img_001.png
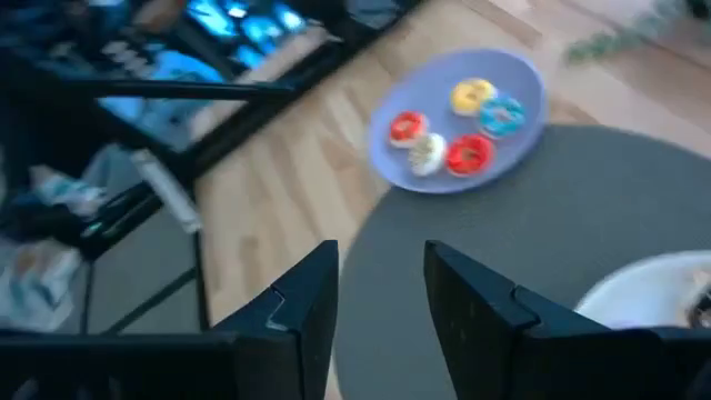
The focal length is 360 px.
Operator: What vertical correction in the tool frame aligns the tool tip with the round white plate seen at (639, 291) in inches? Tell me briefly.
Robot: Looks like 3.9 inches down.
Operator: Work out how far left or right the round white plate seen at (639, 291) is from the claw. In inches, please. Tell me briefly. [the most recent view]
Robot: Around 7.8 inches to the right.
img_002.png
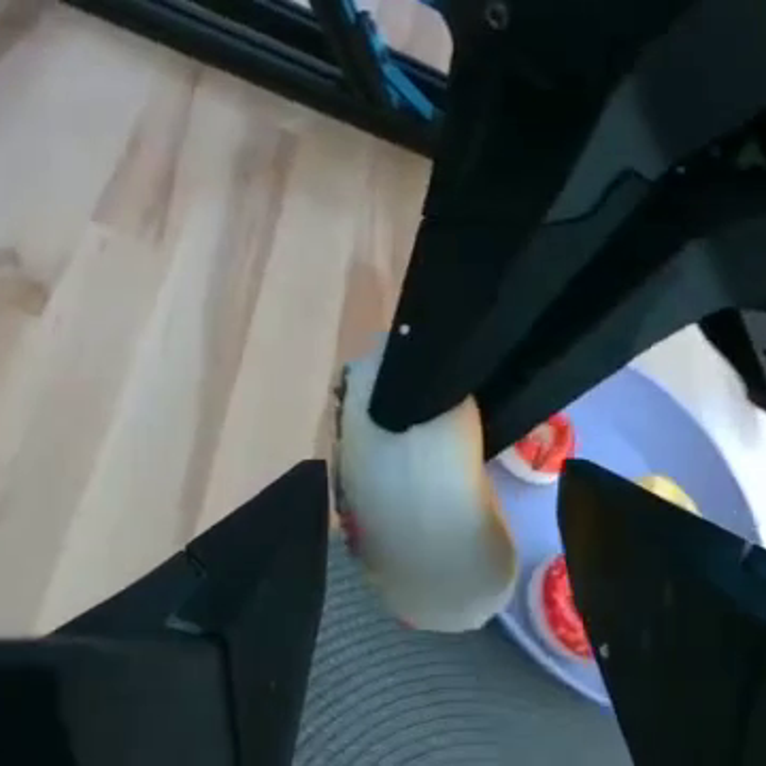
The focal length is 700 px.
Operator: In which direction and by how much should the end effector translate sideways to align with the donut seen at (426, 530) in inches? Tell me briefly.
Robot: Probably 0.2 inches to the left.
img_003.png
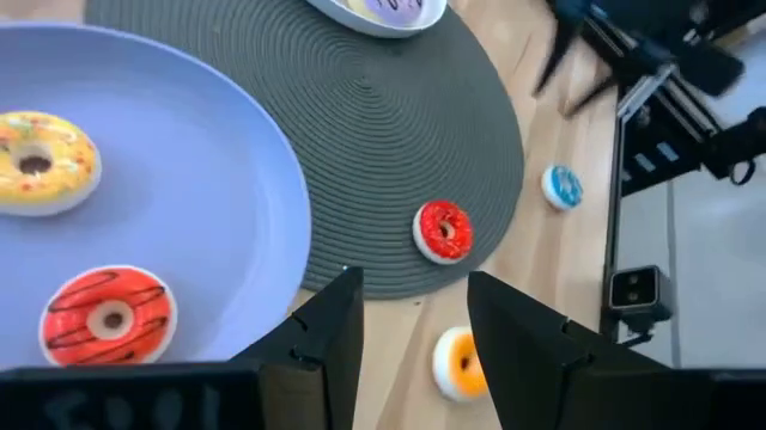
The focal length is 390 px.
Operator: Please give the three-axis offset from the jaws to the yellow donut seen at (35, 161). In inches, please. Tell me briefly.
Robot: Move the gripper 7.0 inches to the left, 0.7 inches up and 3.3 inches forward.
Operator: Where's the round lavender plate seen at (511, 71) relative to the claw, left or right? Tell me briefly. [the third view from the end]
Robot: Going by the photo, right.
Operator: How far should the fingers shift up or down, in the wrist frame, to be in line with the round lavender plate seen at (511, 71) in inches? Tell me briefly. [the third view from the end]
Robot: Moving 1.9 inches up aligns it.
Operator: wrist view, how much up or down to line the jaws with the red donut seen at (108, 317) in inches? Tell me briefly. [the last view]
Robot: It's 1.9 inches down.
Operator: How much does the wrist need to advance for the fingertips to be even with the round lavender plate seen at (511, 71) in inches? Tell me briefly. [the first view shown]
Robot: Approx. 12.7 inches.
